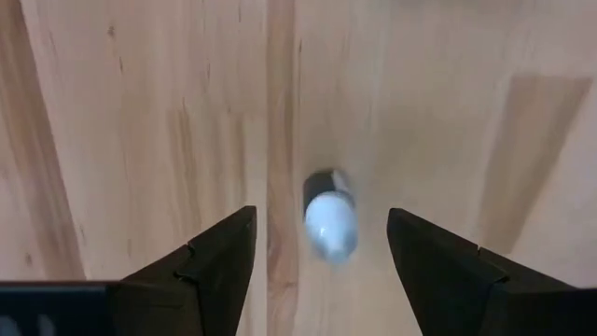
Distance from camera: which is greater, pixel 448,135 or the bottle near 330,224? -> Pixel 448,135.
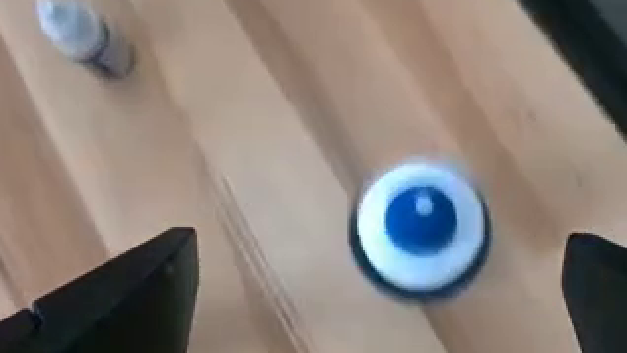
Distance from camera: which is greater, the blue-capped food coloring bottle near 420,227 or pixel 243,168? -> Pixel 243,168.
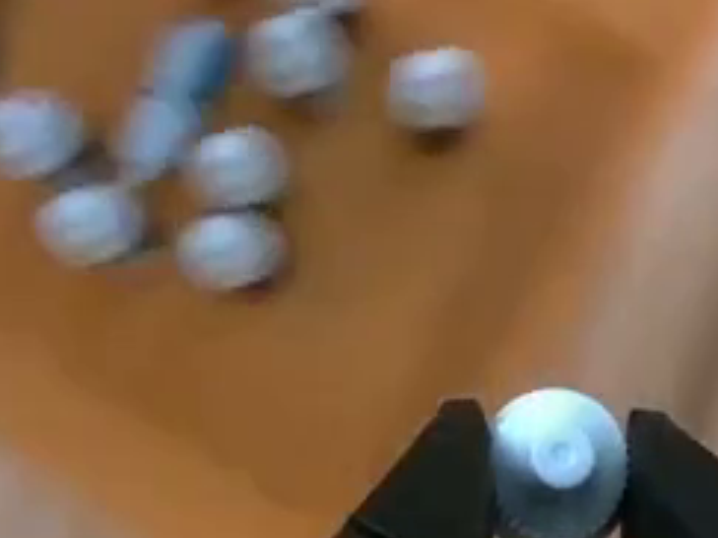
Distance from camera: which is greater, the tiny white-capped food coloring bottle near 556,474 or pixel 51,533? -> Pixel 51,533.
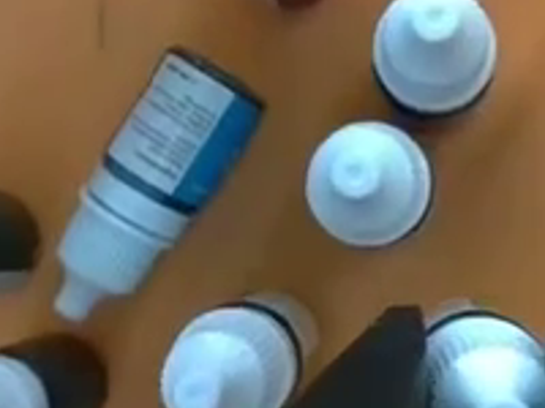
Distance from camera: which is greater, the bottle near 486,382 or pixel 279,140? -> Pixel 279,140.
